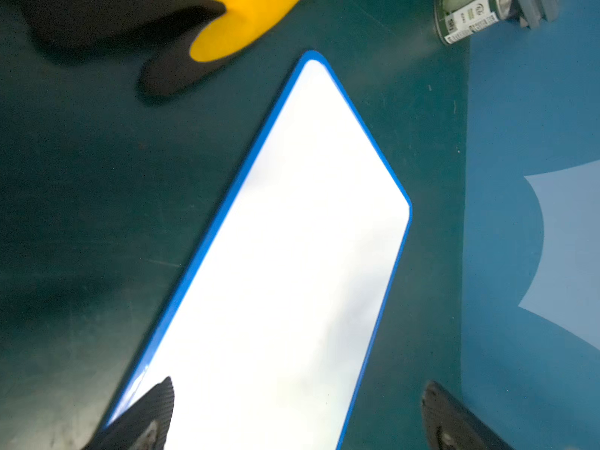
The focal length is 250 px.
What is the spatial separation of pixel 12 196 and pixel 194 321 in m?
0.095

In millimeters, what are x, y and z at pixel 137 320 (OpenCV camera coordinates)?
(-84, 46, 127)

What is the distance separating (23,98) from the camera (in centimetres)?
10.0

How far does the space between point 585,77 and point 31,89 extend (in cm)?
59.2

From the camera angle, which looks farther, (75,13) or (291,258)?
(291,258)

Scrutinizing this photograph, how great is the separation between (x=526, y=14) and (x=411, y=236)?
34.3cm

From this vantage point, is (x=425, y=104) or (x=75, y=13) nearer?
(x=75, y=13)

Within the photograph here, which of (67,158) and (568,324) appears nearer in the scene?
(67,158)

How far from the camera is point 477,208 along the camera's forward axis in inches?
17.70

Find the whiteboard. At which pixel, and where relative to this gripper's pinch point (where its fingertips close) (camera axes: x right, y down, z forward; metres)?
(291, 253), offset (-0.005, -0.033, 0.099)

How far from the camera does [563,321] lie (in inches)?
15.13

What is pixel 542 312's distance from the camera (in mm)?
401

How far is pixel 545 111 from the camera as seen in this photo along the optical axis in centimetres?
39.7

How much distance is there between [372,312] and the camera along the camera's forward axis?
0.870ft

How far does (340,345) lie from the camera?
235 mm

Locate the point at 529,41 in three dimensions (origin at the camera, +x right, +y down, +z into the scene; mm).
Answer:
(354, -265, 404)

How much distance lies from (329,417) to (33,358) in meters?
0.221

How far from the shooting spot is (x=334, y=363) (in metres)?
0.230
